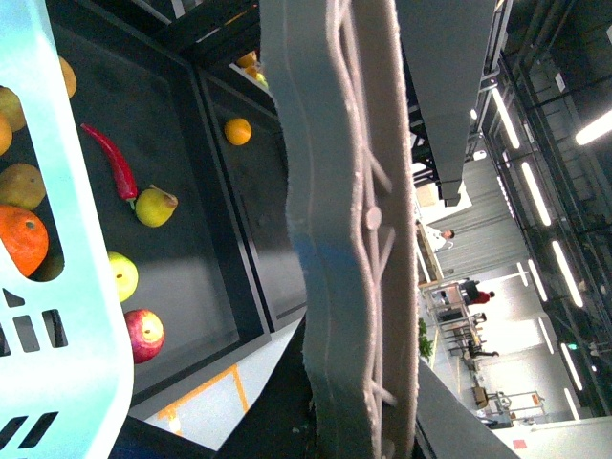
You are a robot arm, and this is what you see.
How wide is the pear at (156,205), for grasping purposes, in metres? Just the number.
0.065

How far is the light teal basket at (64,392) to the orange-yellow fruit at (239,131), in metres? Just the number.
1.037

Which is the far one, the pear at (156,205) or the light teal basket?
pear

